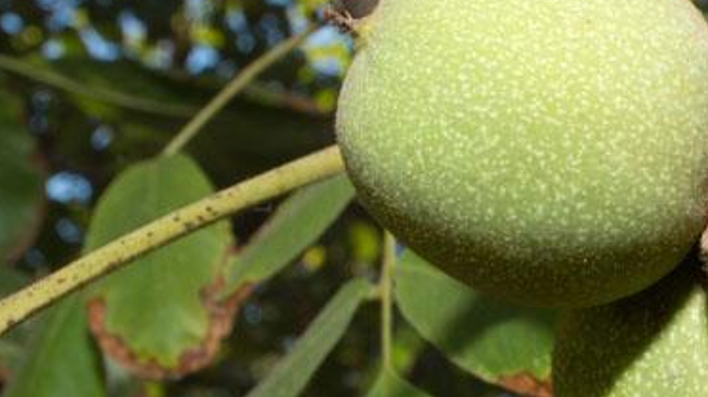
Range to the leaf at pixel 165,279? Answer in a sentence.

Seen from the camera, the leaf at pixel 165,279 lies at a depth of 42.5 cm.

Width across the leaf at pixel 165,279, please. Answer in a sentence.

To grasp the leaf at pixel 165,279, the gripper must open about 2.4 cm.

